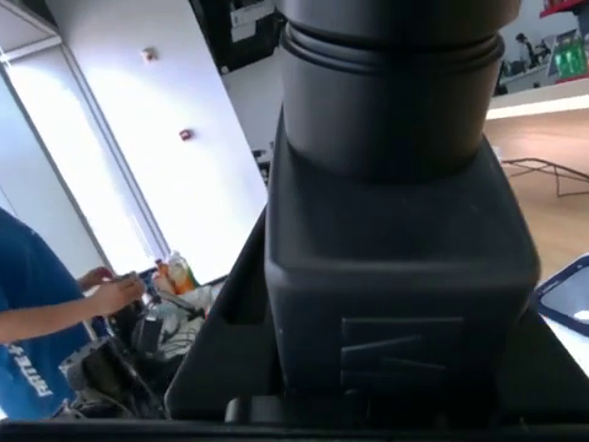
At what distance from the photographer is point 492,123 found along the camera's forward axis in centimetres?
81.8

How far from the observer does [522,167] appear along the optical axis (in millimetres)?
768

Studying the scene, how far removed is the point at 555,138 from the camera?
0.66 meters

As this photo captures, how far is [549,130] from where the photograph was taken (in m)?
0.67

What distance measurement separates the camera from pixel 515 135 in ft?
2.51

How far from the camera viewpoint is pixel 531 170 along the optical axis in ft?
2.39
